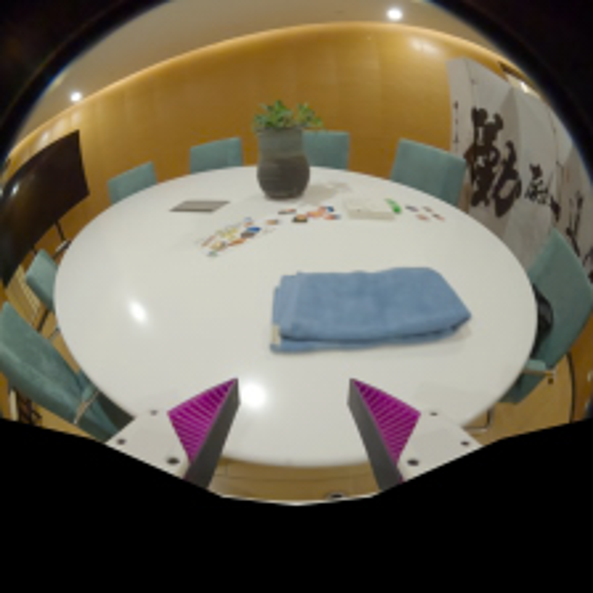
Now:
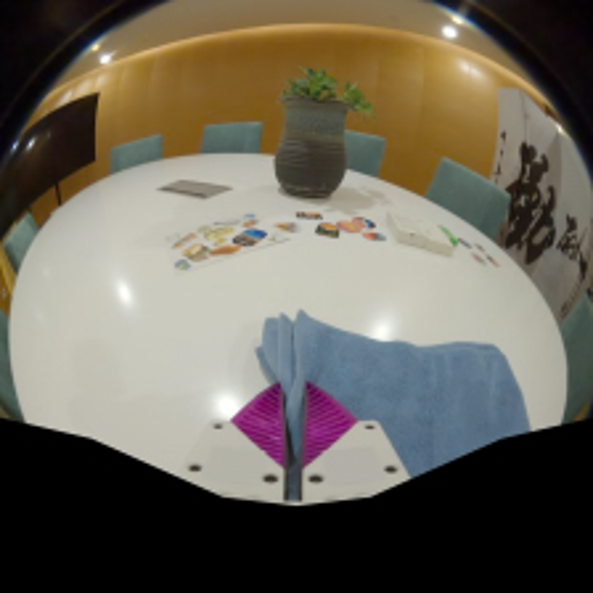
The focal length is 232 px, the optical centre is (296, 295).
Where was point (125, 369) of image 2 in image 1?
[192, 308]
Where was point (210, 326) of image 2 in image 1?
[238, 279]
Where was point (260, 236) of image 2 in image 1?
[257, 230]
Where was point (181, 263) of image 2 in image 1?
[211, 254]
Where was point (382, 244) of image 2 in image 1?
[338, 221]
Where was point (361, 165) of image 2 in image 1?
[331, 161]
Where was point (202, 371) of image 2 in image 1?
[238, 297]
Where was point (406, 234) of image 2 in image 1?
[354, 211]
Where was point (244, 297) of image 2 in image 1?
[254, 263]
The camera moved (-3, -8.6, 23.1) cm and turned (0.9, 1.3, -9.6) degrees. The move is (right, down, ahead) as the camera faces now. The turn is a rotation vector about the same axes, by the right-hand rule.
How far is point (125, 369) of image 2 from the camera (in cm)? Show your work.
Match in image 1: (192, 308)
Lens distortion: too large to triangulate
Estimated depth ≈ 19.3 cm
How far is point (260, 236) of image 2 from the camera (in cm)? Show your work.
Match in image 1: (257, 230)
Lens distortion: small
Without the rotation = (257, 230) rotated by (-0.9, -1.3, 9.6) degrees = (263, 228)
Shift in y = 228 − 236 = -8 px, too small to triangulate
Estimated depth ≈ 41.6 cm
